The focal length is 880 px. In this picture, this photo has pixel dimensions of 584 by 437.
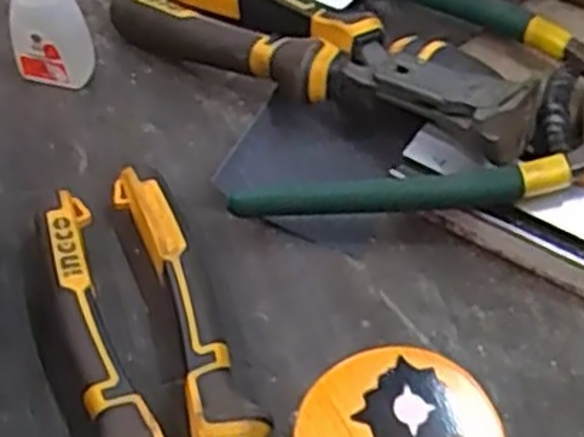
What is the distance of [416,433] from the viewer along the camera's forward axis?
0.762 ft

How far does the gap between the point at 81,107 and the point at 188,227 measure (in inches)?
3.46

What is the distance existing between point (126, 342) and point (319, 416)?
12.1 cm

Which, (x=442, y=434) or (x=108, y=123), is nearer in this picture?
(x=442, y=434)

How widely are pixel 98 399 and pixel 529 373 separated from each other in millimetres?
155

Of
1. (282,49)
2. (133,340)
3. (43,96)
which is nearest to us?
(133,340)

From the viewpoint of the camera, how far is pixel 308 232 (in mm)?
363

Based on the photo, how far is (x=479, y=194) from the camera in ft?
1.118

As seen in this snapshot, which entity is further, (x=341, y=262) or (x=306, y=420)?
(x=341, y=262)

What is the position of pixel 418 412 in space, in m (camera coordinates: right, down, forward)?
(0.033, 0.051, 0.235)

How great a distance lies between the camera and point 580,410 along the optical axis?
0.318 meters

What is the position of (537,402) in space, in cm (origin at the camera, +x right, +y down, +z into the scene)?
(8.9, 6.7, 32.1)

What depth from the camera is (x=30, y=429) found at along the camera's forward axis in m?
0.315

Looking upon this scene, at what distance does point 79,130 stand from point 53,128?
1.1 centimetres

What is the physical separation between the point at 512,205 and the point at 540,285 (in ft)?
0.110

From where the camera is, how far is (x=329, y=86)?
1.217 feet

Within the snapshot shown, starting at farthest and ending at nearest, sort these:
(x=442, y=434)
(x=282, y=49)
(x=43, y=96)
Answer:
(x=43, y=96)
(x=282, y=49)
(x=442, y=434)

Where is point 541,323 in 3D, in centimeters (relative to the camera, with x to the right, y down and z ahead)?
(9.7, 4.1, 33.9)

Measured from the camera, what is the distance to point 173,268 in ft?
1.076

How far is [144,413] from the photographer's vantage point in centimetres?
29.0

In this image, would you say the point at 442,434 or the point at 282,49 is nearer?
the point at 442,434

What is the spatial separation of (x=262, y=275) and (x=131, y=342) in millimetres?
57

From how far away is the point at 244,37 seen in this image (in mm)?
388
